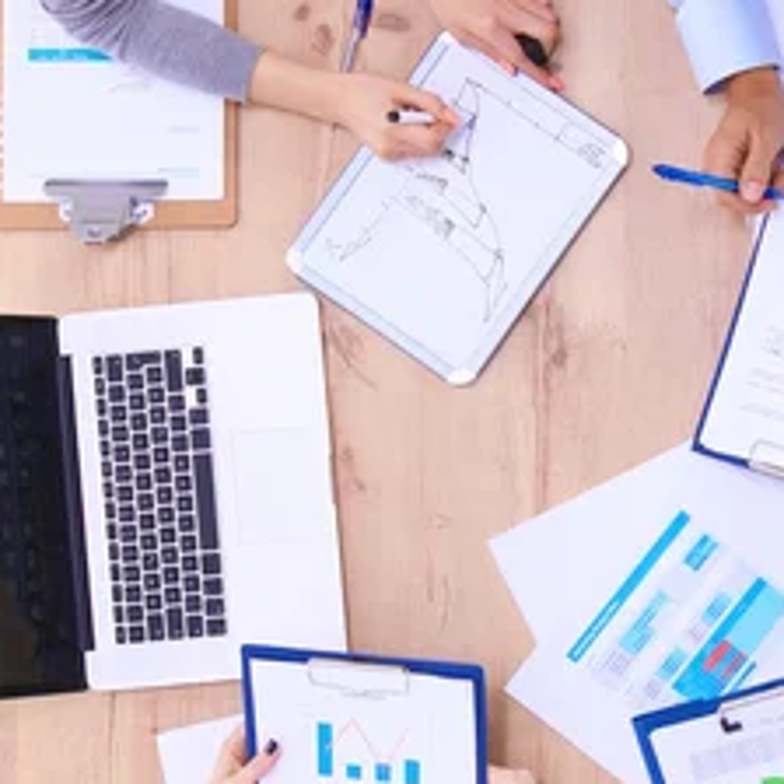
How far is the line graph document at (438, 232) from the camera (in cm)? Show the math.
Edge pixels: (542, 85), (370, 329)
Real span ≈ 24.0 cm
Span in the image = √((542 - 370)² + (329 - 85)²) = 299 px
Focal length ≈ 1660 px
Depth = focal length · real span / span in the image = 1660 · 24.0 / 299 = 133.2 cm
